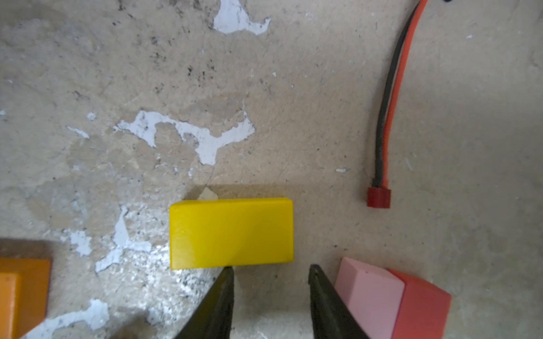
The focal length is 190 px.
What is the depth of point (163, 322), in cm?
9.9
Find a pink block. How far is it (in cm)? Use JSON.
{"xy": [368, 287], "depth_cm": 9.6}
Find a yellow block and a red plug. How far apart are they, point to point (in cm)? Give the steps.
Yellow block: at (229, 232), depth ≈ 8.9 cm
Red plug: at (377, 193), depth ≈ 10.5 cm
Difference across the image ≈ 8.0 cm
Depth difference = 10.5 − 8.9 = 1.6 cm
Straight-line distance = √(difference across the image² + depth difference²) = √(8.0² + 1.6²) = 8.2 cm
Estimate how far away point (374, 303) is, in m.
0.10
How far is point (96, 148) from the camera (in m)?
0.10
